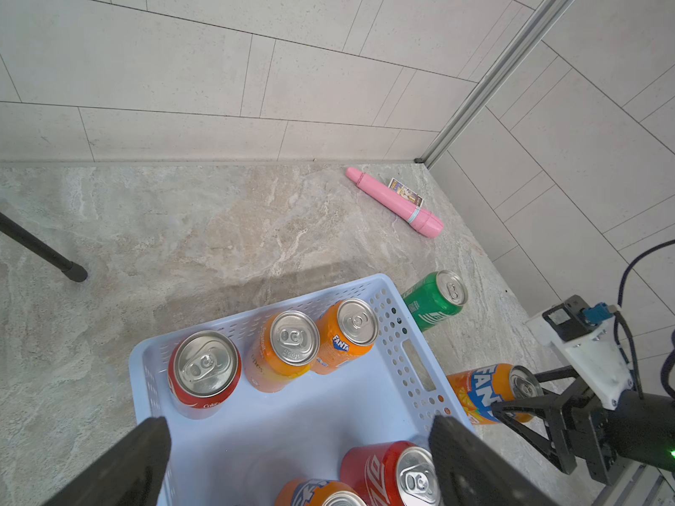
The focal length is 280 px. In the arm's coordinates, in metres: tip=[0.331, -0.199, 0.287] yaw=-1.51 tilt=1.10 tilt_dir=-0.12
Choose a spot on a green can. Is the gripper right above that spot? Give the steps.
Green can: pixel (435, 299)
Where the gripper would land: (217, 458)
Error right in the picture ≈ 0.252 m
Error up in the picture ≈ 0.170 m
Picture right, in the arm's axes = (cos(yaw), sin(yaw)) = (cos(-1.51), sin(-1.51)) = (0.061, -0.998)
Picture up, in the arm's axes = (-sin(yaw), cos(yaw)) = (0.998, 0.061)
Move = error right * picture right + error up * picture up = 0.252 * (0.061, -0.998) + 0.170 * (0.998, 0.061) = (0.185, -0.241) m
New position = tip + move = (0.331, -0.199) + (0.185, -0.241) = (0.516, -0.440) m
Distance to move = sqrt(0.185^2 + (-0.241)^2) = 0.304 m
Lined up (within 0.02 m)? 0.304 >= 0.02, so no
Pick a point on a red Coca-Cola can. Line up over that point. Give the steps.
Red Coca-Cola can: pixel (387, 471)
Where the gripper would land: (217, 458)
Error right in the picture ≈ 0.144 m
Error up in the picture ≈ -0.012 m
Picture right, in the arm's axes = (cos(yaw), sin(yaw)) = (cos(-1.51), sin(-1.51)) = (0.061, -0.998)
Picture up, in the arm's axes = (-sin(yaw), cos(yaw)) = (0.998, 0.061)
Move = error right * picture right + error up * picture up = 0.144 * (0.061, -0.998) + (-0.012) * (0.998, 0.061) = (-0.003, -0.144) m
New position = tip + move = (0.331, -0.199) + (-0.003, -0.144) = (0.328, -0.343) m
Distance to move = sqrt((-0.003)^2 + (-0.144)^2) = 0.144 m
Lined up to begin with (within 0.02 m)? 0.144 >= 0.02, so no
